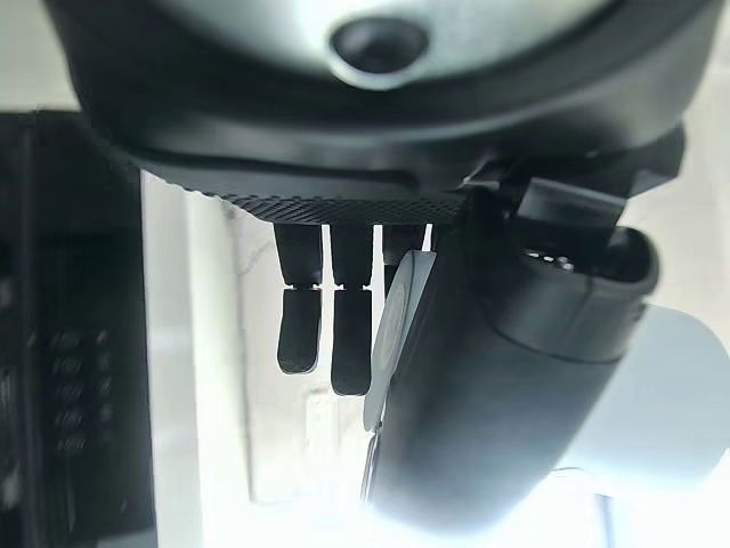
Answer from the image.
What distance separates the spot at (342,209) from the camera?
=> I'd say 96 millimeters.
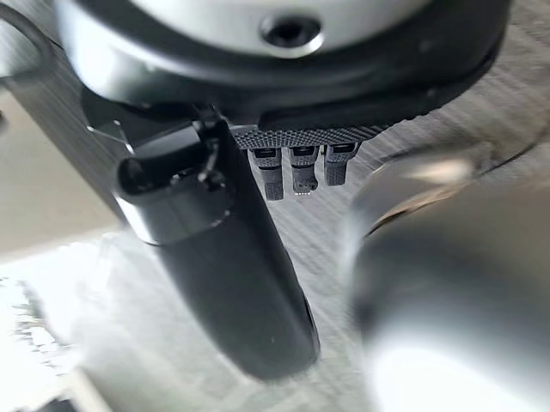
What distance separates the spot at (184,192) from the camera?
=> I'd say 61 millimeters.
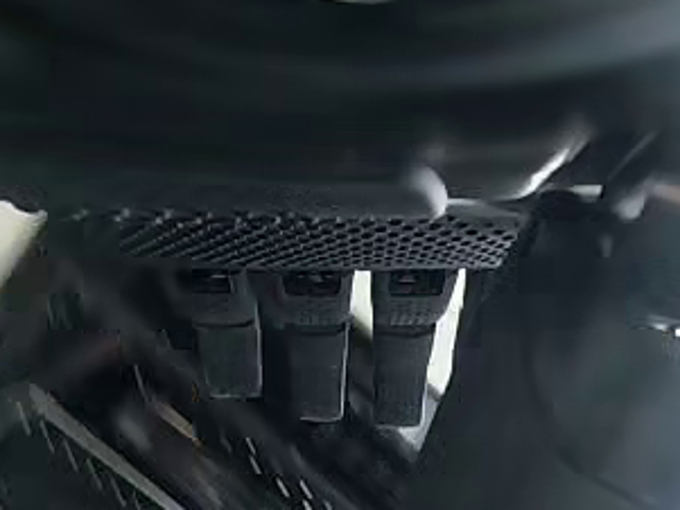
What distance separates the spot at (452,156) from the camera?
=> I'd say 58 millimeters.
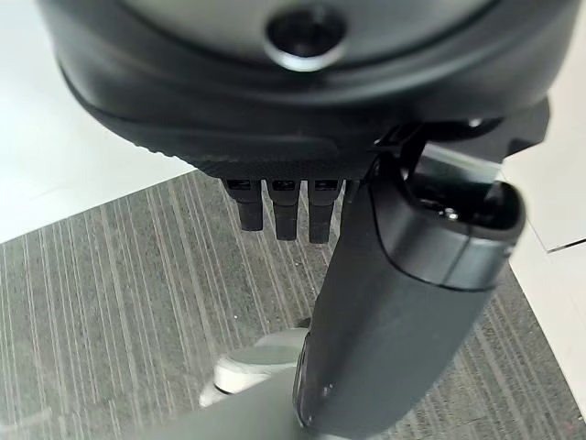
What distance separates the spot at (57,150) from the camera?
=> I'd say 506 millimeters.
